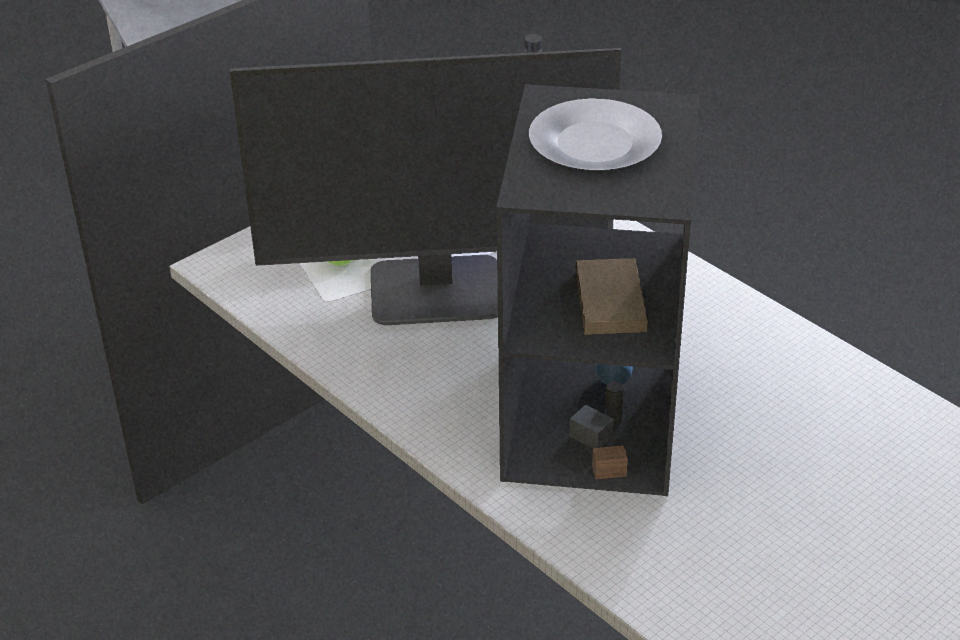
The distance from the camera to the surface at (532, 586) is three hundred twenty centimetres.
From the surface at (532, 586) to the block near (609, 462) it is ninety-nine centimetres.
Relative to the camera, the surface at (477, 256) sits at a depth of two hundred seventy-two centimetres.
